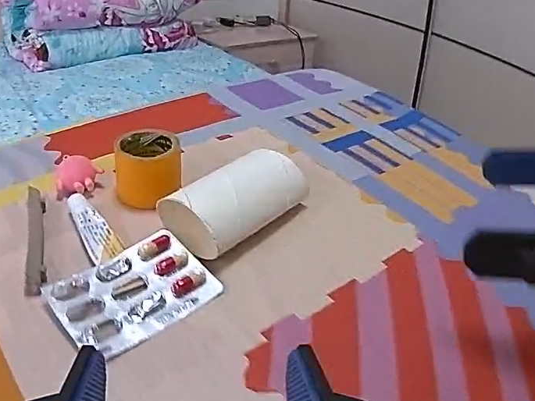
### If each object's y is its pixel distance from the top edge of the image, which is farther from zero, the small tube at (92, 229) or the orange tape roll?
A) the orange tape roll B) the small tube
B) the small tube

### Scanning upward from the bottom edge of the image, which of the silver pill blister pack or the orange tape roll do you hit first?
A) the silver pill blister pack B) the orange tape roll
A) the silver pill blister pack

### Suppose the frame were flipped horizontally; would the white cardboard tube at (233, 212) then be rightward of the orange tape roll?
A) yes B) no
B) no

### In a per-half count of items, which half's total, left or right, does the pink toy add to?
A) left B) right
A) left

